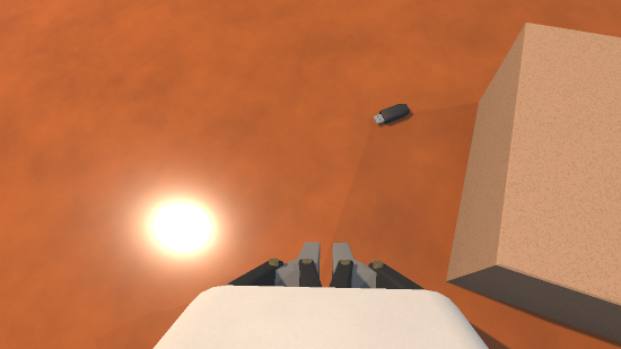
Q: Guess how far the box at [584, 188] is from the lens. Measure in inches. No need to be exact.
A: 5 inches
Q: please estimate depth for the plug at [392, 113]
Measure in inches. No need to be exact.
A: 10 inches
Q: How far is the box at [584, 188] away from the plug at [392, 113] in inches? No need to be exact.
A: 6 inches
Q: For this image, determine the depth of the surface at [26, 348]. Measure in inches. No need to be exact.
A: 9 inches
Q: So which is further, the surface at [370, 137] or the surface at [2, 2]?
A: the surface at [2, 2]
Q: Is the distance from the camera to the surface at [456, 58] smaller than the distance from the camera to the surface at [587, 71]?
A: no
